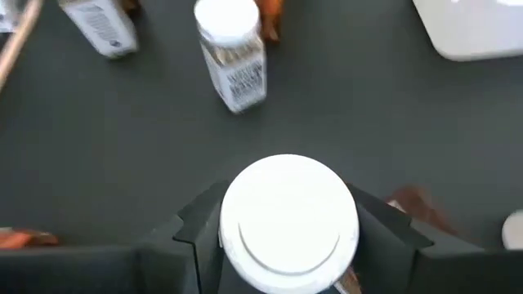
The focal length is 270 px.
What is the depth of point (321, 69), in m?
0.304
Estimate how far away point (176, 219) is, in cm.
7.2
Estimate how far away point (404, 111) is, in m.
0.278
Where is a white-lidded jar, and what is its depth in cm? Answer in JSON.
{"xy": [227, 17], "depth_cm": 19.3}
